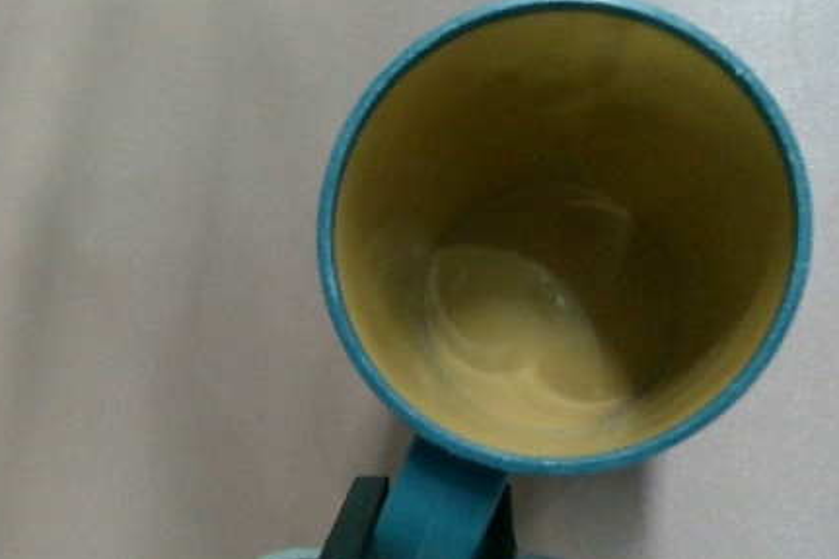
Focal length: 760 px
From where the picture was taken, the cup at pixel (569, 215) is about 8.8 in away.
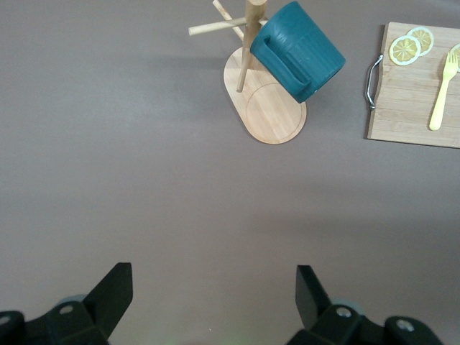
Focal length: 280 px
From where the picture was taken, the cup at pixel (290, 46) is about 11.0 in away.
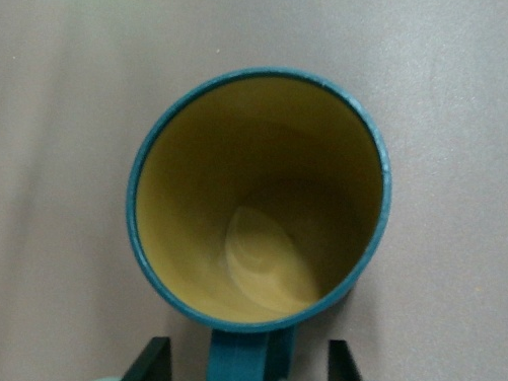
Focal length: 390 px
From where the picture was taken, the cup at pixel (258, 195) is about 8.6 in away.
